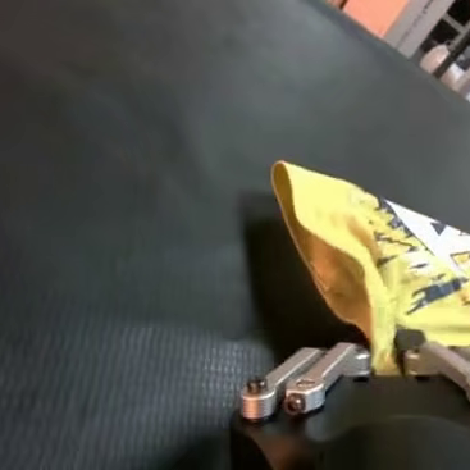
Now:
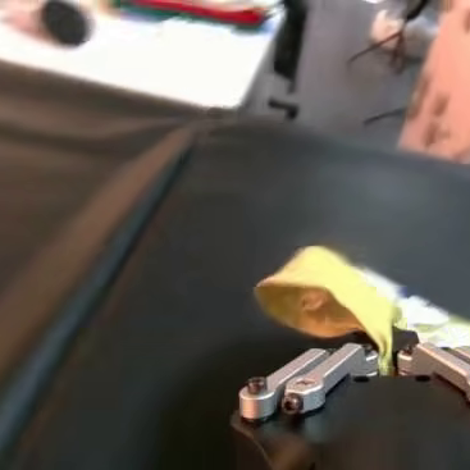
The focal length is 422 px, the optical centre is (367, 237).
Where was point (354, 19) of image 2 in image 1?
out of view
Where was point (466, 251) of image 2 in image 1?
[336, 104]
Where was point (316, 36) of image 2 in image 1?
out of view
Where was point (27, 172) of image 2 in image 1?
out of view
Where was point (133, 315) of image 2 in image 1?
out of view
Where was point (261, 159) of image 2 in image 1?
out of view
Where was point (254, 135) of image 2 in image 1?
out of view
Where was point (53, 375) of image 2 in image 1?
out of view
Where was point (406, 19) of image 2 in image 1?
out of view
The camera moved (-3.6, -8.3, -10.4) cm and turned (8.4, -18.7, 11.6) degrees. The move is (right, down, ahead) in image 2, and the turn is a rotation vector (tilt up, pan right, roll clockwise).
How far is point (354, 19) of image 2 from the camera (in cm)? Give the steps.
Same point in image 1: out of view, so can't triangulate
Depth by eye ≈ 410.3 cm
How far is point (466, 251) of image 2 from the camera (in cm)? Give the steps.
Same point in image 1: (336, 104)
Lens distortion: small
Corrected for the turn = (336, 104) rotated by (-8.4, 18.7, -11.6) degrees = (454, 162)
Shift in y = 162 − 251 = -89 px
Pixels from centre = 162 − 237 = -75 px
Depth = (focal length × move down − pixels from centre × move ahead) / shift = (422 × (-8.3) − (-75) × (-10.4)) / (-89) = (-3502.6 − 780) / (-89) = -4282.6 / (-89) = 48.1 cm
